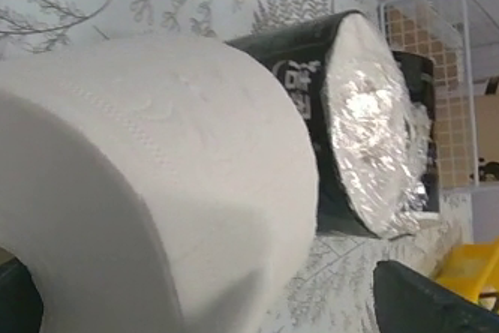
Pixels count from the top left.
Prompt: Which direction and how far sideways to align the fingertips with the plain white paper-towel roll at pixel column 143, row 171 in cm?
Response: left 1.3 centimeters

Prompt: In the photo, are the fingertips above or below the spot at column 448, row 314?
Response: above

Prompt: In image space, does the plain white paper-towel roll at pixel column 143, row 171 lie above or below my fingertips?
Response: above

